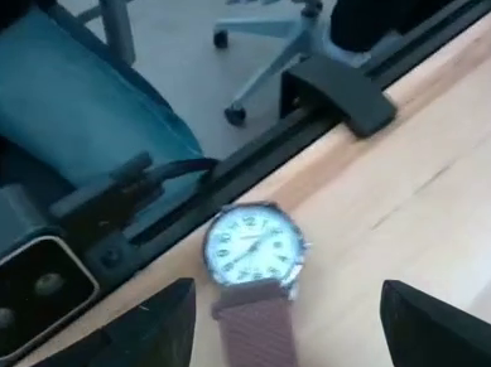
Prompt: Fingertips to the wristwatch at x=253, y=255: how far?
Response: Approx. 2 in.

